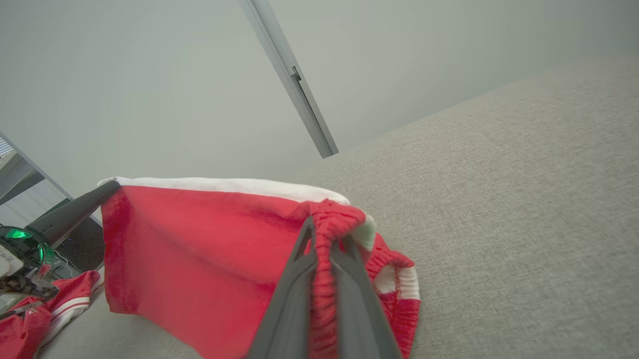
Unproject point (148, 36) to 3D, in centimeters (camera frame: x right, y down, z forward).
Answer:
(-43.3, -41.6, 60.4)

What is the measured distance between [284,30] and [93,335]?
659 mm

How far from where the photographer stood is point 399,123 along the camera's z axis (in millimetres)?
658

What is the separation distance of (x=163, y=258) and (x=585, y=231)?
1.043 feet

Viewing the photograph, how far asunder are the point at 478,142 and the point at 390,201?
0.376ft

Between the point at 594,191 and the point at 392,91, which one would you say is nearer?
the point at 594,191

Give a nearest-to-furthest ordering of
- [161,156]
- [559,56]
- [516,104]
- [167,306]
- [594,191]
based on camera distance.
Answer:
1. [594,191]
2. [167,306]
3. [516,104]
4. [559,56]
5. [161,156]

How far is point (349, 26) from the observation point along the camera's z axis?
0.55 m

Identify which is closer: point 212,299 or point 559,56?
point 212,299

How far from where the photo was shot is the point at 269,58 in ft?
2.01

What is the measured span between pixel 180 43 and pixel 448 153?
693 mm

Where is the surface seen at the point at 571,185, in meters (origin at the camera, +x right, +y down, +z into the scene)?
(0.177, -0.010, 0.165)

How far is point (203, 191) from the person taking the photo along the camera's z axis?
20.0 cm

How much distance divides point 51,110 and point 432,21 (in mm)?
1120

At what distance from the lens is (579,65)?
30.3 cm

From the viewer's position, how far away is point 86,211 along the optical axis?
0.24m

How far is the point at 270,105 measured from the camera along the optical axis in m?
0.68

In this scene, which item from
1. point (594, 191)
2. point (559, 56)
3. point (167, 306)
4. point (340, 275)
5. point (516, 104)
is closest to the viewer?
point (340, 275)

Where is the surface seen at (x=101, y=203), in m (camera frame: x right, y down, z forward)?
(-0.223, 0.004, 0.246)

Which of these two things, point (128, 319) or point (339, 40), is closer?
point (128, 319)

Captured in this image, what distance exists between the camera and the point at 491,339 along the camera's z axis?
0.12 meters

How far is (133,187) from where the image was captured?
24.6 cm

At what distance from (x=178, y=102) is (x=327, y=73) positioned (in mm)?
432
